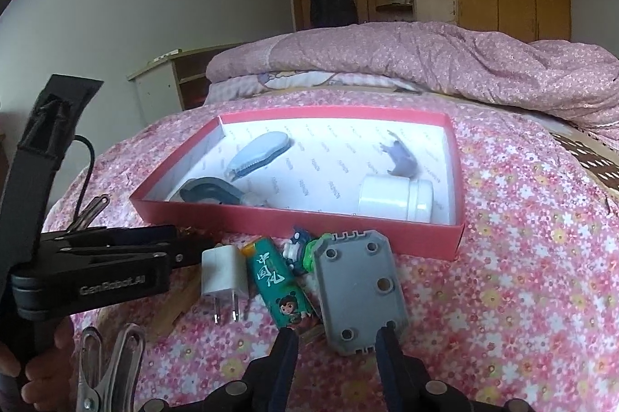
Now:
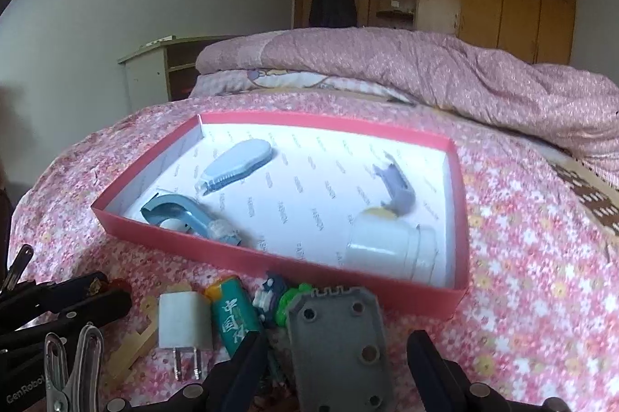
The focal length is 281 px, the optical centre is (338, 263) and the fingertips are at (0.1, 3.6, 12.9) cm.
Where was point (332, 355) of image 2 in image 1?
[352, 286]
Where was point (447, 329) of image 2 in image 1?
[453, 268]
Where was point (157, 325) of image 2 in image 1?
[199, 278]
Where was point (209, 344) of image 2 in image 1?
[245, 290]
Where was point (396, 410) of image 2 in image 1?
[412, 336]
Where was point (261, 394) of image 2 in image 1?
[291, 324]
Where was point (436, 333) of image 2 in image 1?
[443, 271]
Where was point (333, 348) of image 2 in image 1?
[352, 280]
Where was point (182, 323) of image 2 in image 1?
[222, 270]
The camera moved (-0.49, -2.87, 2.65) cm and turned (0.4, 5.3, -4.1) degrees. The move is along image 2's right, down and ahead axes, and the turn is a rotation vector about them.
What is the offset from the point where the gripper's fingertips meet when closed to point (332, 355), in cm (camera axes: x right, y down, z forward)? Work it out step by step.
In image 1: (352, 286)
Lens distortion: small
Corrected for the turn = (352, 286) rotated by (-0.4, -5.3, 4.1) degrees = (324, 288)
Parallax in y = 288 − 355 = -67 px
Pixels from centre = 288 − 263 = 25 px
Depth = (focal length × move down − pixels from centre × move ahead) ÷ parallax = (281 × (-2.87) − 25 × 2.65) ÷ (-67) = (-806.47 − 66.25) ÷ (-67) = -872.72 ÷ (-67) = 13.0 cm
Right of the camera = (x − centre x) × depth ÷ focal length = (332 − 338) × 13.0 ÷ 281 = -0.3 cm
Down from the camera = (y − centre y) × depth ÷ focal length = (355 − 263) × 13.0 ÷ 281 = 4.3 cm
Offset = (right, down, depth) − fingertips = (-0.3, 4.3, 13.0) − (0.1, 3.6, 12.9) = (-0.4, 0.7, 0.1) cm
Between the fingers? yes
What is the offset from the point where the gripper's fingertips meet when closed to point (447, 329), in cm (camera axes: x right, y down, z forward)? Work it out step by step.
In image 1: (453, 268)
Lens distortion: too large to triangulate
Estimated depth ≈ 14.7 cm
Right of the camera ≈ 6.2 cm
Down from the camera ≈ 3.8 cm
Offset = (right, down, depth) − fingertips = (6.2, 3.8, 14.7) − (0.1, 3.6, 12.9) = (6.1, 0.2, 1.8) cm
Between the fingers? no
